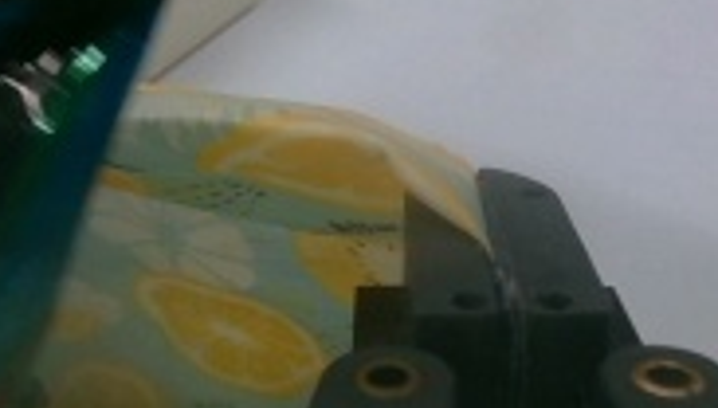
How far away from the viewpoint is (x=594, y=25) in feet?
1.015

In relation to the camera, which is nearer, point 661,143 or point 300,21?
point 661,143

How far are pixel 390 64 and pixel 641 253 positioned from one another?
0.432 feet

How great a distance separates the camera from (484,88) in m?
0.304

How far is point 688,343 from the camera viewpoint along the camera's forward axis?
0.218 metres

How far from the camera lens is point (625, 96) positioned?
0.281m

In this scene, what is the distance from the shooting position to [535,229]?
0.327 feet

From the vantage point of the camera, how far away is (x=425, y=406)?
6.7cm

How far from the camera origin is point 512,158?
0.279 metres

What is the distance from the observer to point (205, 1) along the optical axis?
1.197 feet

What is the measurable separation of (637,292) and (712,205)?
0.037m

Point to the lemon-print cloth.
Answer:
[217, 323]

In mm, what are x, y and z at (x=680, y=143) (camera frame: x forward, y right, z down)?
(261, 101, -19)

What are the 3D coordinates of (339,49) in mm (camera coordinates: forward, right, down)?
(347, -8, -63)

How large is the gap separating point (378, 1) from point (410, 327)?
29.1 cm

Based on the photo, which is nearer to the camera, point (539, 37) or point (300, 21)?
point (539, 37)
